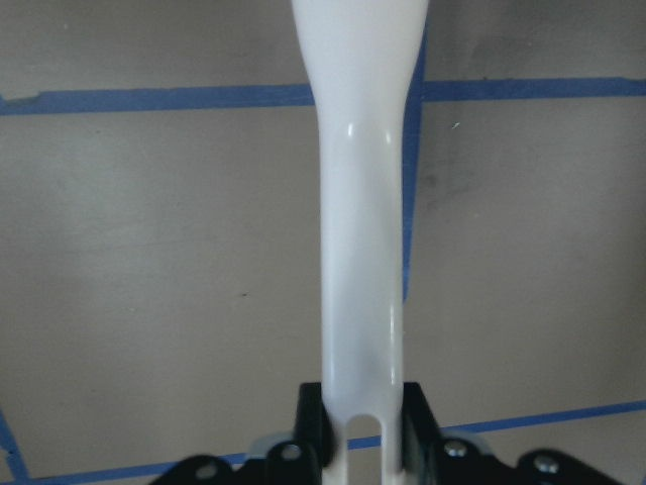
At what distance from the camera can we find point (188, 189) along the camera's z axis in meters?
0.236

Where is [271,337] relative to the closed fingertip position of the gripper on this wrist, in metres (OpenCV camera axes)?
(-0.046, 0.000, 0.123)

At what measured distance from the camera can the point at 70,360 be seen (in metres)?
0.268

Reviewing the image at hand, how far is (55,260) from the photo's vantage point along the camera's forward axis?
0.793ft

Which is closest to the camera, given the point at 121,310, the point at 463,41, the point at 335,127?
the point at 335,127

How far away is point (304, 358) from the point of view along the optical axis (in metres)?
0.293

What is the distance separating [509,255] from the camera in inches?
11.16

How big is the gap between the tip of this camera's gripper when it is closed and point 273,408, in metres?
0.163

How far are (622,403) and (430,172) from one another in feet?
0.848

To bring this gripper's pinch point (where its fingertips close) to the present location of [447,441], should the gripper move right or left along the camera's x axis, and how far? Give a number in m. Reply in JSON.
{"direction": "right", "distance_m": 0.019}

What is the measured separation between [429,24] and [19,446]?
34.0cm

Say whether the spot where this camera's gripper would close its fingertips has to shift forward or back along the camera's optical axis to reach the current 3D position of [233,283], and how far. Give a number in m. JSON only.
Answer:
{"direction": "forward", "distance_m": 0.103}

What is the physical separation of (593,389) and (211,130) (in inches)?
12.78

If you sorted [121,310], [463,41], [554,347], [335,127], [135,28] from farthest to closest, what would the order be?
[554,347] > [121,310] > [463,41] > [135,28] > [335,127]

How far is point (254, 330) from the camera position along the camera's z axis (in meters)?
0.279

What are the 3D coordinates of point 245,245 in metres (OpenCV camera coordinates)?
(-0.045, 0.003, 0.254)

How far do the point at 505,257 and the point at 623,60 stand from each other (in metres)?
0.122

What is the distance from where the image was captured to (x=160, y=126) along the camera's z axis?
0.222 meters

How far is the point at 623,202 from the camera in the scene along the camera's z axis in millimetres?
280

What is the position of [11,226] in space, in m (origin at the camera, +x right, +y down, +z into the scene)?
(-0.158, -0.006, 0.231)

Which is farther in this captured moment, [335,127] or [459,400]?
[459,400]

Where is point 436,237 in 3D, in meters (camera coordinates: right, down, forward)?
(0.062, -0.001, 0.271)

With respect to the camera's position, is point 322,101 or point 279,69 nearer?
point 322,101

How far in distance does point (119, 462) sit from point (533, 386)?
0.950 feet

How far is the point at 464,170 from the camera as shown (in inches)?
10.04

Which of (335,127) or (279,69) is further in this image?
(279,69)

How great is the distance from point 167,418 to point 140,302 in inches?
3.46
